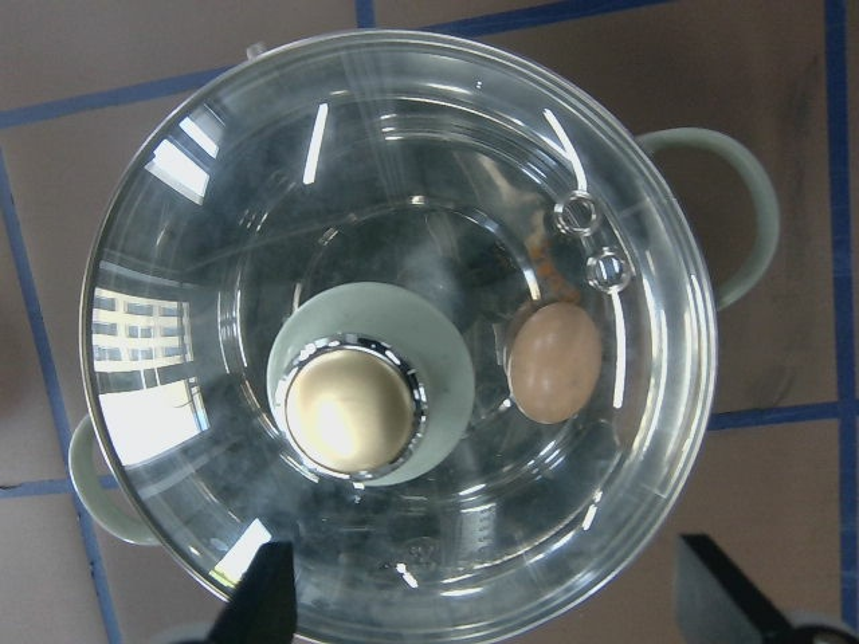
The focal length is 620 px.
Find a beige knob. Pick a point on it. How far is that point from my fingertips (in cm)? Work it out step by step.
Where the fingertips would meet: at (479, 550), depth ~ 16.0 cm
Beige knob: at (350, 405), depth ~ 17.2 cm
Ahead = object depth - fingertip depth = 17.2 - 16.0 = 1.2 cm
Right of the fingertips ~ -3.5 cm
Down from the fingertips ~ -3.6 cm
Total distance = sqrt(ahead**2 + right**2 + down**2) = sqrt(1.2**2 + (-3.5)**2 + (-3.6)**2) = 5.2 cm
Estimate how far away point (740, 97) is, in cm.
32.9
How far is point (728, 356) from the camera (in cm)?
35.3
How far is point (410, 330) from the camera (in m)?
0.19
